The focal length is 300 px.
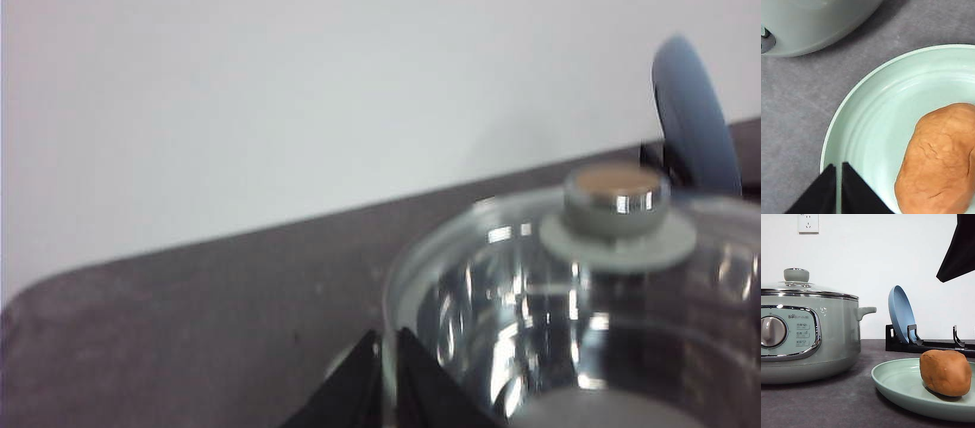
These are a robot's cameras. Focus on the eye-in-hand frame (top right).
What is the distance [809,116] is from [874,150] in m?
0.08

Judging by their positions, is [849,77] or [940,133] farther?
[849,77]

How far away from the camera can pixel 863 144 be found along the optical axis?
27.6 centimetres

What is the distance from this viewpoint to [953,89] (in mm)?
268

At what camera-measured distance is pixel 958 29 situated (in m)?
0.29

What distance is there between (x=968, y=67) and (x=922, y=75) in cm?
3.8

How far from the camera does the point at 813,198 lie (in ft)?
0.31

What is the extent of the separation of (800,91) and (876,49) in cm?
9.2

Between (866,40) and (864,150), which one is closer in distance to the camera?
(864,150)

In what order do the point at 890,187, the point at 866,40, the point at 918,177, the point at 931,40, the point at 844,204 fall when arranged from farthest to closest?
the point at 866,40, the point at 931,40, the point at 890,187, the point at 918,177, the point at 844,204

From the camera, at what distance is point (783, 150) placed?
30.6 centimetres

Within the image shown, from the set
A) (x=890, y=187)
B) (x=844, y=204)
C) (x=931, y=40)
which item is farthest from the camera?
(x=931, y=40)

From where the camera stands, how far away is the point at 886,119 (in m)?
0.28

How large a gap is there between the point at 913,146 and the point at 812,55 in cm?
16.8

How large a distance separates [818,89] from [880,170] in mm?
107

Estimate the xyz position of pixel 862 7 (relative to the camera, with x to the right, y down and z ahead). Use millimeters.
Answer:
(-5, -90, 276)

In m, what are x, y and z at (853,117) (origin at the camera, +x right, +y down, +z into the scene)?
(-0.013, 0.010, 0.276)

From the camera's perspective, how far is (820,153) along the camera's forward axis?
0.961ft

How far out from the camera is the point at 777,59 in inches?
13.49

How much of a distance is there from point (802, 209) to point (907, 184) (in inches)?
5.19

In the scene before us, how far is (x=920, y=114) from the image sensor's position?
0.889 feet

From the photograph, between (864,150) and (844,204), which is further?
(864,150)

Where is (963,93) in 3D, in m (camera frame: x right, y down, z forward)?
(0.079, -0.011, 0.266)
